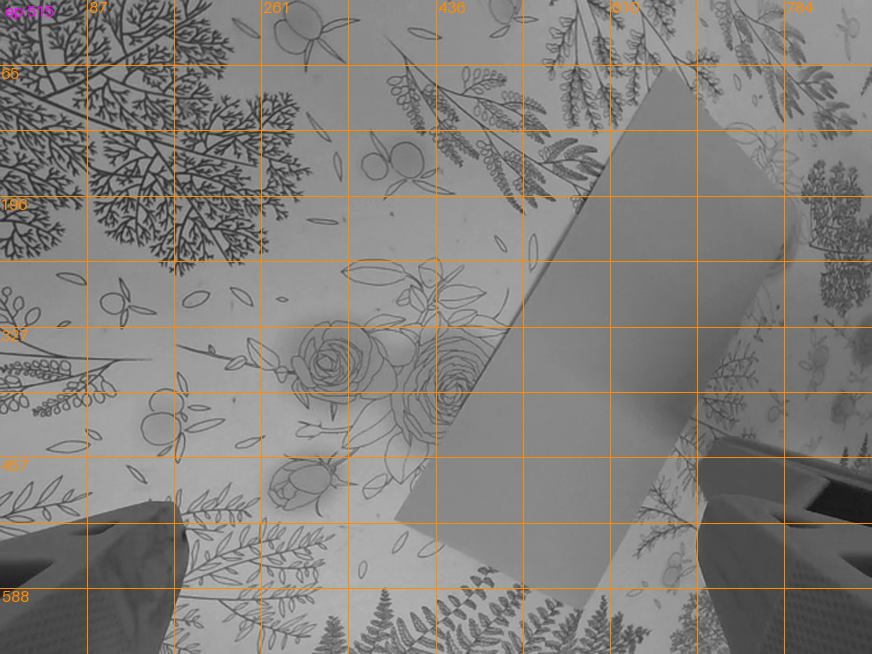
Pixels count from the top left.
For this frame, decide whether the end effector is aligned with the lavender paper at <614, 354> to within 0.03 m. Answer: No.
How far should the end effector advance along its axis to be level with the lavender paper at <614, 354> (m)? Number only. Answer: 0.120
